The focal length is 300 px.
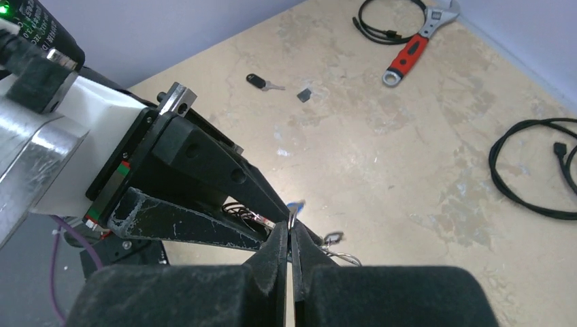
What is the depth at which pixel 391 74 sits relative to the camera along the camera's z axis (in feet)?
1.84

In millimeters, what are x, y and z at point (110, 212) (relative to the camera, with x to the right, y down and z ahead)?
(-83, 20, 133)

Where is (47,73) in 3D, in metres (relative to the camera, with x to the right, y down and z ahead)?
(-0.084, -0.032, 0.099)

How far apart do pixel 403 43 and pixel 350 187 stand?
0.33m

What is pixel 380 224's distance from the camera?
456 millimetres

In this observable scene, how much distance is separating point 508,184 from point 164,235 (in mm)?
504

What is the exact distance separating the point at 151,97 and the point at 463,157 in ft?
2.01

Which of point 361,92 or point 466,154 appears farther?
point 361,92

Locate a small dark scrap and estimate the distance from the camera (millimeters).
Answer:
(304,95), 575 millimeters

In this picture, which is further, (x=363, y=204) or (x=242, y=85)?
(x=242, y=85)

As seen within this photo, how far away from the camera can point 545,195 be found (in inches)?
17.35

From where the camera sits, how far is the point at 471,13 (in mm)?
603

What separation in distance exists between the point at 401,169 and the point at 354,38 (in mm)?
309

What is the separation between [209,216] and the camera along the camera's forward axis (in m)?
0.16

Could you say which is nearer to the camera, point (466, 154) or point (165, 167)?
point (165, 167)

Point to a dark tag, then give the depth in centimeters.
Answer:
(262, 82), 59.2 centimeters

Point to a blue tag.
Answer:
(297,204)

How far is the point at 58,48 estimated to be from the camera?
0.484ft

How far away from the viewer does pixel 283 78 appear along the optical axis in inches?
23.53

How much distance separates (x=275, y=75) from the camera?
0.60m
